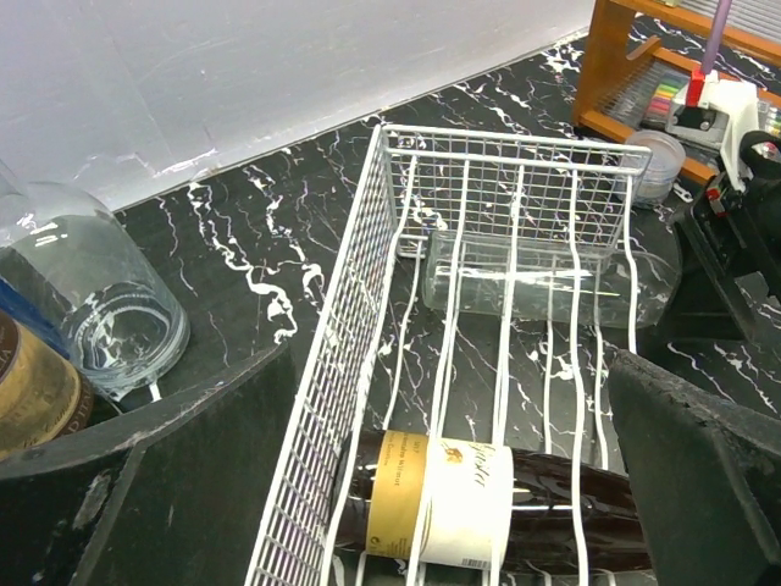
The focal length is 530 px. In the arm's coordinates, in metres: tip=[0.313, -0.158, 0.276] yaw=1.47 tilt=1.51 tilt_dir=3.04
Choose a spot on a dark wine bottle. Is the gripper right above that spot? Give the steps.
Dark wine bottle: at (499, 506)
Spot straight below the gripper: (445, 518)
Error right in the image ≈ 0.031 m
Error up in the image ≈ 0.006 m
Image right, in the arm's axes = (cos(yaw), sin(yaw)) = (cos(1.47), sin(1.47)) = (0.101, 0.995)
Image up, in the arm's axes = (-sin(yaw), cos(yaw)) = (-0.995, 0.101)
Move = error right × image right + error up × image up = 0.031 × (0.101, 0.995) + 0.006 × (-0.995, 0.101) = (-0.003, 0.031) m
Target = tip + move = (0.313, -0.158) + (-0.003, 0.031) = (0.310, -0.127) m
Distance to move = √((-0.003)² + 0.031²) = 0.031 m
Lined up (within 0.02 m)? 0.031 ≥ 0.02, so no
